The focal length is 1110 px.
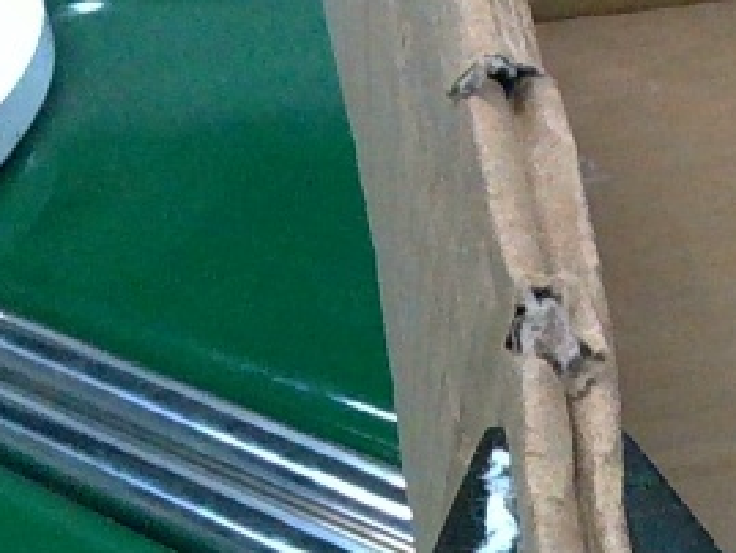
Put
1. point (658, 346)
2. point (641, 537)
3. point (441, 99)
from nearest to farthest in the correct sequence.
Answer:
point (641, 537), point (441, 99), point (658, 346)

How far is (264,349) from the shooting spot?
53.4 cm

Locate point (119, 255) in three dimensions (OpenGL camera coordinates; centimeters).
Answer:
(-13.1, 1.2, -59.9)

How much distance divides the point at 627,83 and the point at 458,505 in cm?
27.7

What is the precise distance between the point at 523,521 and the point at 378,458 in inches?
15.71

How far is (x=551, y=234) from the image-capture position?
89 mm

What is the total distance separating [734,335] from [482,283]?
217 mm

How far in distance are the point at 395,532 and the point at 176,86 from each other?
0.388 meters

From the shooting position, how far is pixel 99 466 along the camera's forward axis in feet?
1.608

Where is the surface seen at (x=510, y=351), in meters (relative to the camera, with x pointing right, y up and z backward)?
(0.011, -0.006, -0.085)

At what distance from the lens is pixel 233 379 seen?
20.55 inches

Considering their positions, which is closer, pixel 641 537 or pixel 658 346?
pixel 641 537

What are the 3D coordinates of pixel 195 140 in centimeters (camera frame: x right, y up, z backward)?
(-10.3, 8.3, -67.8)

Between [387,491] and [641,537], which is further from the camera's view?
[387,491]

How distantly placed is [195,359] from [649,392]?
293 millimetres

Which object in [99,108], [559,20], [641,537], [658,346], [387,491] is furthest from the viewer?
[99,108]

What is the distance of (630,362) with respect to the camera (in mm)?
290

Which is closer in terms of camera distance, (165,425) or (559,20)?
(559,20)

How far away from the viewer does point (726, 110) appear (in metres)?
0.331

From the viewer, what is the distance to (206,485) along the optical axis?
0.476m

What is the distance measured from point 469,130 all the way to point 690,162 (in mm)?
243

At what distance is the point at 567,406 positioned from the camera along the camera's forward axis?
0.085 metres

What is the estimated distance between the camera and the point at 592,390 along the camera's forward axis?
0.276ft
